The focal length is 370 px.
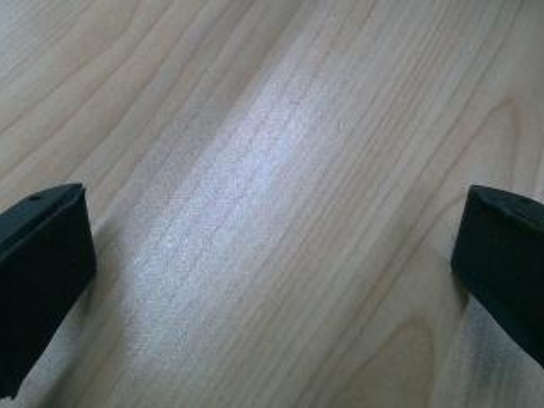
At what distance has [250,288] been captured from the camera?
102 millimetres

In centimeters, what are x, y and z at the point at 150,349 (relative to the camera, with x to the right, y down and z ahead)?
(-3.2, 3.8, 9.5)

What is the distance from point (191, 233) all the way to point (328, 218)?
4.1 centimetres

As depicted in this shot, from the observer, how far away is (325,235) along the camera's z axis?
110 mm

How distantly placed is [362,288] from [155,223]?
0.062 metres

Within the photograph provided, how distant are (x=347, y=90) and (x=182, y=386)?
0.345 ft

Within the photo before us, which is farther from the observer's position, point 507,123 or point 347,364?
point 507,123

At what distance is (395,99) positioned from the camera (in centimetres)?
12.9

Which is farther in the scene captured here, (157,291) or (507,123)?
(507,123)

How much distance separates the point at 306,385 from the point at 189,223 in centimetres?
5.4

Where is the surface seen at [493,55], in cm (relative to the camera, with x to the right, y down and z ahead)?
(8.1, -5.5, 14.0)

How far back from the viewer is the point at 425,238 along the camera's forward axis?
0.112 metres

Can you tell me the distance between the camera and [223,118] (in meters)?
0.122

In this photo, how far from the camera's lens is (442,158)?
0.399 ft

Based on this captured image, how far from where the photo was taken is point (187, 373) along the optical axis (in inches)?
3.64

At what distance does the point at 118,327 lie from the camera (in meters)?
0.096

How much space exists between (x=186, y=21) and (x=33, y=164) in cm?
7.5

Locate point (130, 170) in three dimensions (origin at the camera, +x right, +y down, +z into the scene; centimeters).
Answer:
(-4.5, -1.0, 11.3)

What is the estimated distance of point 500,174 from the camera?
121 millimetres

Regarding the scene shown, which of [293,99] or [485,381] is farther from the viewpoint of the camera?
[293,99]

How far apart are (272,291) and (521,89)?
0.371 feet
